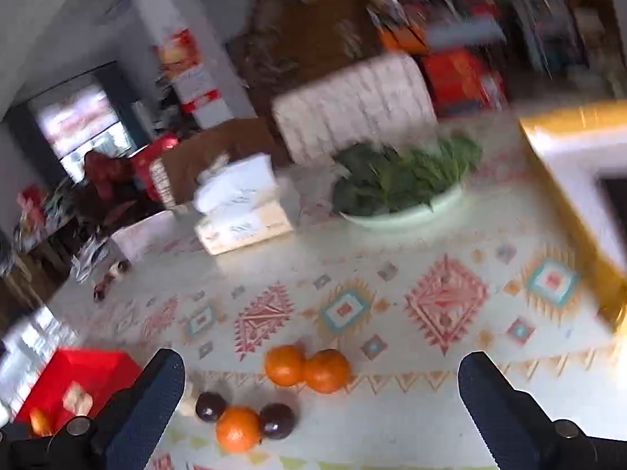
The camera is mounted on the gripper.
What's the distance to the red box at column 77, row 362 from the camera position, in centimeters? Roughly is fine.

It's 43 cm away.

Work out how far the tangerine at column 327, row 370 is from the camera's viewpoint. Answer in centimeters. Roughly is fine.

It's roughly 23 cm from the lens.

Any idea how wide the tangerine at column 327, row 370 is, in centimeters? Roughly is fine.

Best guess: 3 cm.

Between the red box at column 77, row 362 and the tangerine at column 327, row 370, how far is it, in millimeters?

Somewhere around 437 mm.

